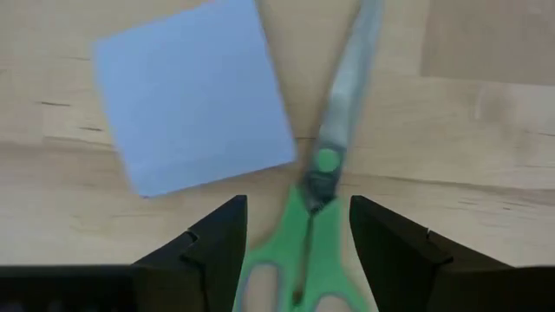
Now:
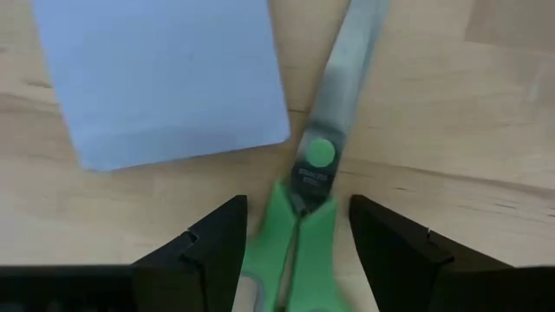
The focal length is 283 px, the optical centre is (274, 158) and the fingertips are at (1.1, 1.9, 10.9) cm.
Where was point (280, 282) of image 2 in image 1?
[297, 269]
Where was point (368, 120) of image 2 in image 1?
[358, 142]
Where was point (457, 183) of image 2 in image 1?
[429, 187]
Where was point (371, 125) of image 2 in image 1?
[360, 146]
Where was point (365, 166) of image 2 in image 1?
[357, 178]
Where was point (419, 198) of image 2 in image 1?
[402, 200]
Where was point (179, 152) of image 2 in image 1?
[209, 176]
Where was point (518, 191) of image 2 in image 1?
[476, 191]
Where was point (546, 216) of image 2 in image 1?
[501, 209]
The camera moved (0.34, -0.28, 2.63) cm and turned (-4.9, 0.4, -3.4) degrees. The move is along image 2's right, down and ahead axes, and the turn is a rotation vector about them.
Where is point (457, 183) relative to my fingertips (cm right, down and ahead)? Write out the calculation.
Match in image 1: (429, 187)
Lens distortion: small
With the camera's turn undone = (429, 187) rotated by (4.9, -0.4, 3.4) degrees = (424, 172)
Parallax in x = 424 - 457 = -33 px
Pixels from centre = 424 - 274 = 150 px
Depth = (focal length × move right - pixels from centre × move ahead) / parallax = (283 × 0.34 - 150 × 2.63) / (-33) = (96.22 - 394.5) / (-33) = -298.28 / (-33) = 9.0 cm
Right of the camera = (x - centre x) × depth / focal length = (457 - 274) × 9.0 / 283 = 5.8 cm
Down from the camera = (y - centre y) × depth / focal length = (183 - 158) × 9.0 / 283 = 0.8 cm
Offset = (right, down, depth) - fingertips = (5.8, 0.8, 9.0) - (1.1, 1.9, 10.9) = (4.7, -1.1, -1.9) cm
Is that point where the fingertips would close? maybe
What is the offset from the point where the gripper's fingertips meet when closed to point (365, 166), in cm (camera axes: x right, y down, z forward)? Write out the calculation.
Match in image 1: (357, 178)
Lens distortion: small
With the camera's turn undone = (357, 178) rotated by (4.9, -0.4, 3.4) degrees = (354, 159)
Parallax in x = 354 - 365 = -11 px
Pixels from centre = 354 - 274 = 80 px
Depth = (focal length × move right - pixels from centre × move ahead) / parallax = (283 × 0.34 - 80 × 2.63) / (-11) = (96.22 - 210.4) / (-11) = -114.18 / (-11) = 10.4 cm
Right of the camera = (x - centre x) × depth / focal length = (365 - 274) × 10.4 / 283 = 3.3 cm
Down from the camera = (y - centre y) × depth / focal length = (166 - 158) × 10.4 / 283 = 0.3 cm
Offset = (right, down, depth) - fingertips = (3.3, 0.3, 10.4) - (1.1, 1.9, 10.9) = (2.2, -1.6, -0.5) cm
Is that point where the fingertips would close? maybe
